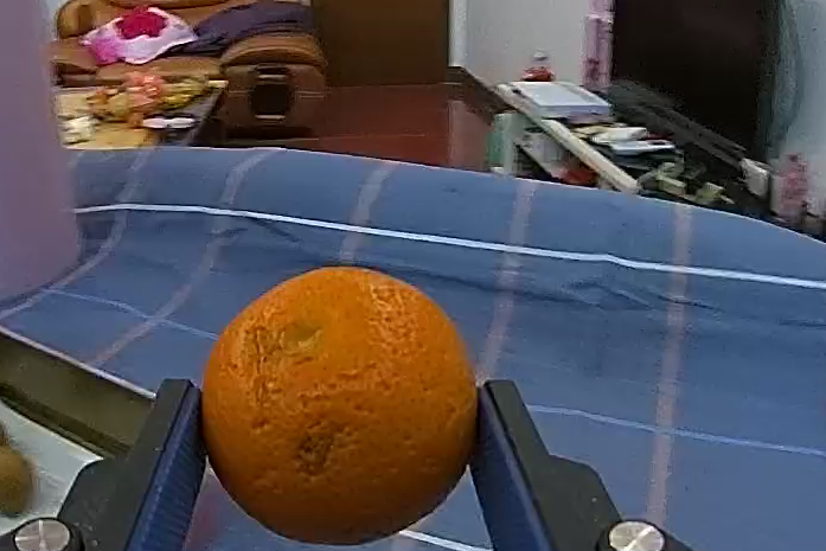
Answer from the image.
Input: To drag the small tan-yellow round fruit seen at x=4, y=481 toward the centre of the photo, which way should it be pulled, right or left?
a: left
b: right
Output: b
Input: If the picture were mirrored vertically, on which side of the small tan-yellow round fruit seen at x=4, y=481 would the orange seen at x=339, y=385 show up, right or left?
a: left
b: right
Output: b
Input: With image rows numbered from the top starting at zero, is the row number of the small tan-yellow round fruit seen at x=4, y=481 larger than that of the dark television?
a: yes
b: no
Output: a
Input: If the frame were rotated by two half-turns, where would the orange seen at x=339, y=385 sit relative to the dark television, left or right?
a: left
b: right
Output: a
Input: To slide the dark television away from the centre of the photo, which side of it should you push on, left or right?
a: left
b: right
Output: a
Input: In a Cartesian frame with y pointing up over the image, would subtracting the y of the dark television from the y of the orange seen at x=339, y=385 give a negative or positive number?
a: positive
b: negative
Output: b
